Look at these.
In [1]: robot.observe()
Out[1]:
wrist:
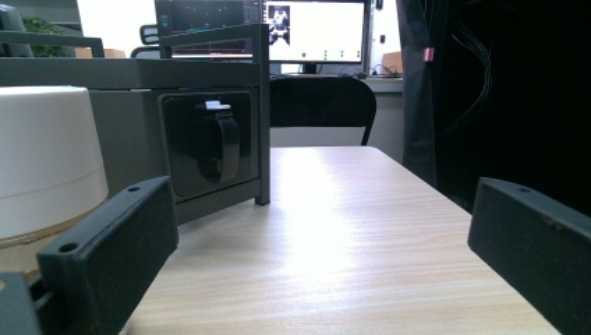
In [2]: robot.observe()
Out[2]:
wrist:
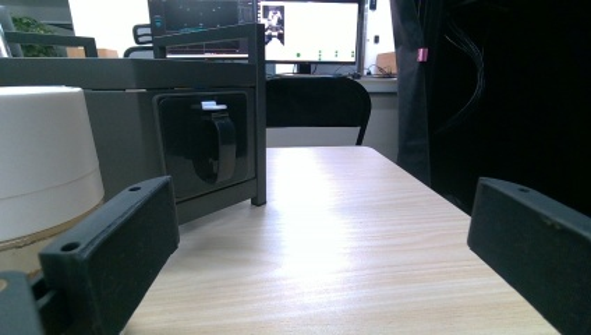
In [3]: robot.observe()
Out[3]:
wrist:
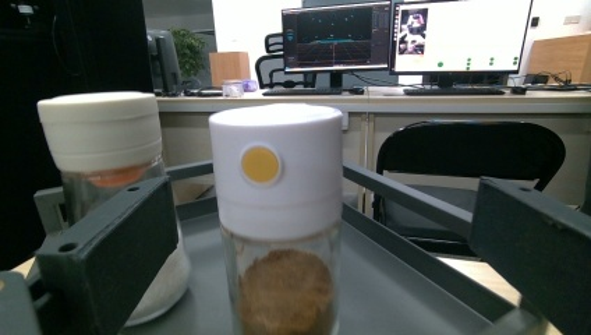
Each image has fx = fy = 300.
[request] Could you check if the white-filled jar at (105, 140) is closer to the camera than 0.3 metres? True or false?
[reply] true
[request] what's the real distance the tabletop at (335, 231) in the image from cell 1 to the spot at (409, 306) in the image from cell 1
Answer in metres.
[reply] around 0.079 metres
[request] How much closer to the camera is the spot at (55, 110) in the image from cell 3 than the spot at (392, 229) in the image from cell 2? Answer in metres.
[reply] 0.044 metres
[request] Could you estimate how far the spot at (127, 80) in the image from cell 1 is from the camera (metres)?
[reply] around 0.158 metres
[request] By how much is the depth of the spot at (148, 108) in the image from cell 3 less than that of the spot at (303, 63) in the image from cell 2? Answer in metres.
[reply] 1.657 metres
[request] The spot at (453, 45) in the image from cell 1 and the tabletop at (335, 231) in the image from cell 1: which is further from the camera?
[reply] the spot at (453, 45) in the image from cell 1
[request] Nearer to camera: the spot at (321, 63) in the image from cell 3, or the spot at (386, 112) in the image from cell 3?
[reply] the spot at (386, 112) in the image from cell 3
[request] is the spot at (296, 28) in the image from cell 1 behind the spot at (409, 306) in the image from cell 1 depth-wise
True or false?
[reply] true
